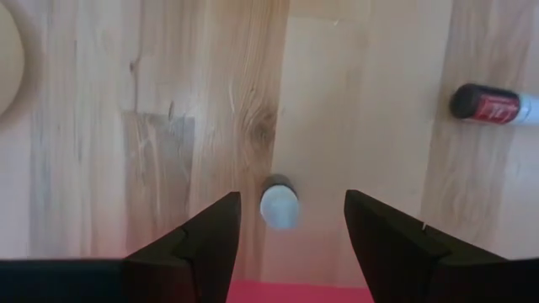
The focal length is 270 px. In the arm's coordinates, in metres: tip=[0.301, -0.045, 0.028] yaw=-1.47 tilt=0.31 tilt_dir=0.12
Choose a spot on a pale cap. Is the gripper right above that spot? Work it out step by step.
Pale cap: pixel (278, 202)
Where the gripper would land: (294, 196)
Offset right in the image ≈ -0.006 m
Offset up in the image ≈ -0.002 m
Image right, in the arm's axes = (cos(yaw), sin(yaw)) = (cos(-1.47), sin(-1.47)) = (0.101, -0.995)
Image up, in the arm's axes = (-sin(yaw), cos(yaw)) = (0.995, 0.101)
Move = offset right × image right + offset up × image up = -0.006 × (0.101, -0.995) + (-0.002) × (0.995, 0.101) = (-0.003, 0.006) m
Target = tip + move = (0.301, -0.045) + (-0.003, 0.006) = (0.298, -0.039) m
Length of the move = √((-0.003)² + 0.006²) = 0.007 m
Lined up (within 0.02 m)? 0.007 < 0.02, so yes
